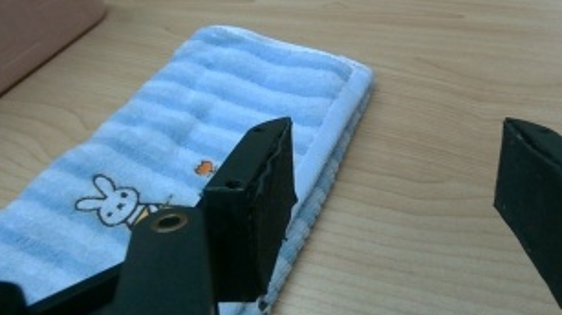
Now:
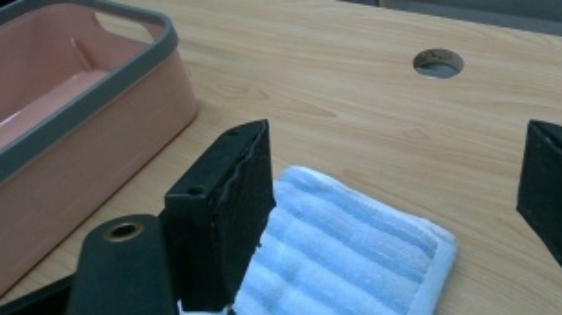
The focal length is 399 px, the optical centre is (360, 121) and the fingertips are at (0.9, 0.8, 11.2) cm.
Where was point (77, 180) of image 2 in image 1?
out of view
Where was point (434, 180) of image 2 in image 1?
[353, 37]
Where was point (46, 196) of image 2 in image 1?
out of view
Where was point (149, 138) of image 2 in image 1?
[48, 27]
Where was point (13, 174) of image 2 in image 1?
out of view
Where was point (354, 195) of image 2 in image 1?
[267, 41]
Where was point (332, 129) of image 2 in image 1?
[250, 11]
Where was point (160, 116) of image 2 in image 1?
[58, 4]
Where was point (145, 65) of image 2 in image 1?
out of view
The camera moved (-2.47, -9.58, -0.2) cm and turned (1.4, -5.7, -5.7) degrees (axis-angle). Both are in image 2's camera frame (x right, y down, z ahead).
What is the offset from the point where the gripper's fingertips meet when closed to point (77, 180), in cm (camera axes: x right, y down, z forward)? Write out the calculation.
In image 1: out of view, so can't triangulate
Depth by eye ≈ 27.0 cm
Right of the camera ≈ -19.4 cm
Down from the camera ≈ 4.0 cm
Offset = (right, down, depth) − fingertips = (-19.4, 4.0, 27.0) − (0.9, 0.8, 11.2) = (-20.3, 3.2, 15.8) cm
Between the fingers? no
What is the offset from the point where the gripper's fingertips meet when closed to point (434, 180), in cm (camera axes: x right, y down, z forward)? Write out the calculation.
In image 1: (353, 37)
Lens distortion: small
With the camera's turn undone = (353, 37) rotated by (-1.4, 5.7, 5.7) degrees = (401, 48)
Shift in y = 48 − 180 = -132 px
Pixels from centre = 48 − 121 = -73 px
Depth = (focal length × move down − pixels from centre × move ahead) ÷ shift = (399 × (-9.58) − (-73) × (-0.2)) ÷ (-132) = (-3822.42 − 14.6) ÷ (-132) = -3837.02 ÷ (-132) = 29.1 cm
Right of the camera = (x − centre x) × depth ÷ focal length = (434 − 360) × 29.1 ÷ 399 = 5.4 cm
Down from the camera = (y − centre y) × depth ÷ focal length = (180 − 121) × 29.1 ÷ 399 = 4.3 cm
Offset = (right, down, depth) − fingertips = (5.4, 4.3, 29.1) − (0.9, 0.8, 11.2) = (4.5, 3.5, 17.9) cm
Between the fingers? no
